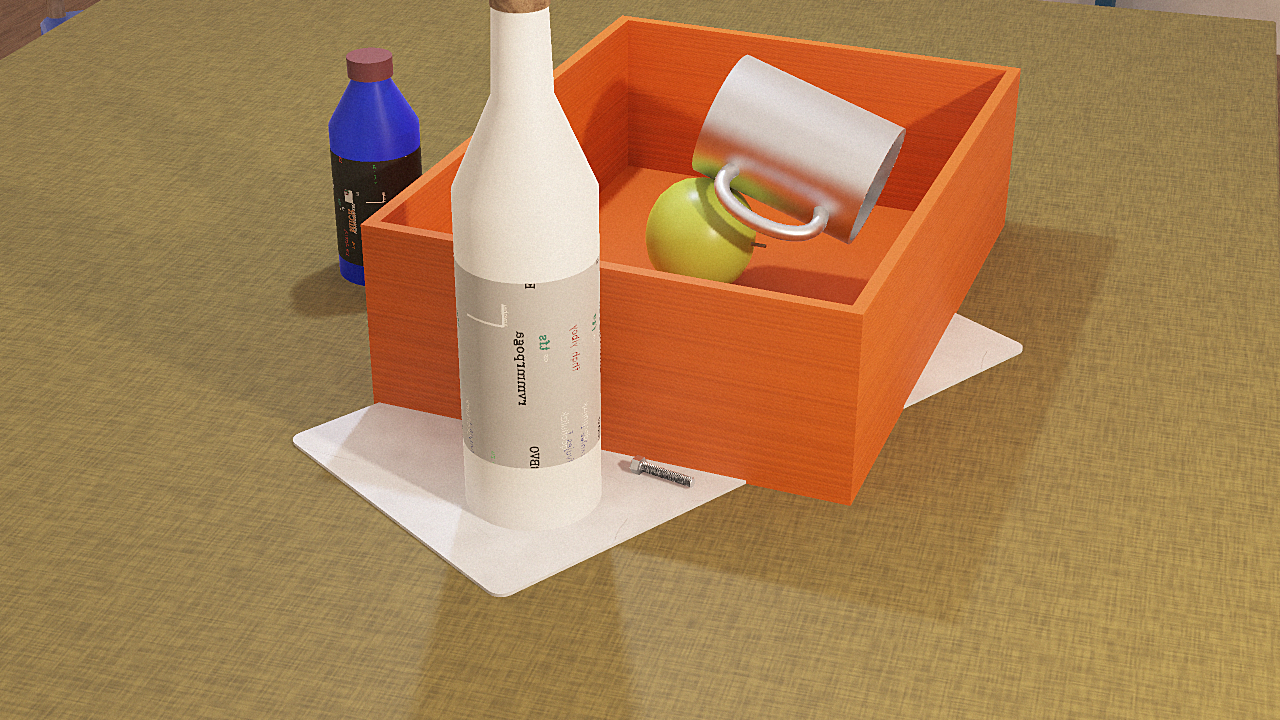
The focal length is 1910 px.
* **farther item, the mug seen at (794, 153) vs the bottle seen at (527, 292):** the mug
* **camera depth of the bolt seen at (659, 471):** 107.7 centimetres
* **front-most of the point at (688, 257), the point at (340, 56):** the point at (688, 257)
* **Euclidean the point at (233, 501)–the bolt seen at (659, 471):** 23.9 centimetres
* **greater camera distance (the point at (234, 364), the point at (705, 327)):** the point at (234, 364)
